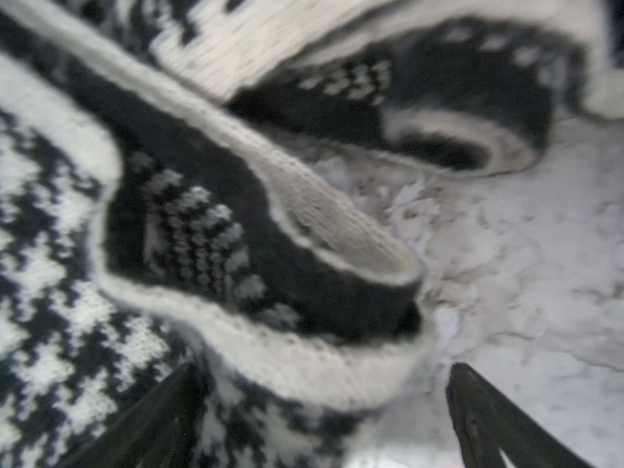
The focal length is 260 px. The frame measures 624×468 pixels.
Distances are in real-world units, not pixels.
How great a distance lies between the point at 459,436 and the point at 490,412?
0.076 ft

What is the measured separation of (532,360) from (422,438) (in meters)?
0.053

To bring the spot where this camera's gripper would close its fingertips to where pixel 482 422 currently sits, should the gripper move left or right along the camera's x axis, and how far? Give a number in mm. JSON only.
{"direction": "right", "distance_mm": 50}

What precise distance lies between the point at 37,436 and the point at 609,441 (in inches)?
8.78

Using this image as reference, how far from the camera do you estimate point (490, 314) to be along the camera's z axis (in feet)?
0.340

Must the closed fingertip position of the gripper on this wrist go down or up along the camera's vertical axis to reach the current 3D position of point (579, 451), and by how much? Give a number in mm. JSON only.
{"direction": "down", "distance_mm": 29}

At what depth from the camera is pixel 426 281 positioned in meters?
0.106

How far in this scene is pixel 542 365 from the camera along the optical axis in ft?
0.335

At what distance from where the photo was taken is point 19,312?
0.096 m

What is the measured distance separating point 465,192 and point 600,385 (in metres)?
0.087

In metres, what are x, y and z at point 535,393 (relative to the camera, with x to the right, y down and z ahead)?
(0.089, 0.059, 0.102)

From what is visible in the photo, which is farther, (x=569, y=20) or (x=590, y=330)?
(x=590, y=330)

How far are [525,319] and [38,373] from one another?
0.621ft

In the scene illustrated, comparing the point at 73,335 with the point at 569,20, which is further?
the point at 73,335

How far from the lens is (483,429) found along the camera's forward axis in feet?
0.257

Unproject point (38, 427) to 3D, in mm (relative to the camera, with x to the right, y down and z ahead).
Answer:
(-106, 70, 103)

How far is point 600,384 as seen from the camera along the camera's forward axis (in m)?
0.100

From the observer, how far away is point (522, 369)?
103 millimetres

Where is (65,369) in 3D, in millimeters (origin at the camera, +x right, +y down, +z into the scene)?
(-93, 48, 100)

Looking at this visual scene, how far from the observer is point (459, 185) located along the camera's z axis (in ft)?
0.342

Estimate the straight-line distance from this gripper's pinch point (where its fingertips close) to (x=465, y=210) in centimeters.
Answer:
8.4

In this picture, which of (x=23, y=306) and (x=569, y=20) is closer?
(x=569, y=20)

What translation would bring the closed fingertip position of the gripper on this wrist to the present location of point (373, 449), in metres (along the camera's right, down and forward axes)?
(0.023, 0.033, 0.012)

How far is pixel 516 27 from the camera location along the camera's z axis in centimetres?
6.4

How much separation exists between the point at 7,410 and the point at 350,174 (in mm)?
160
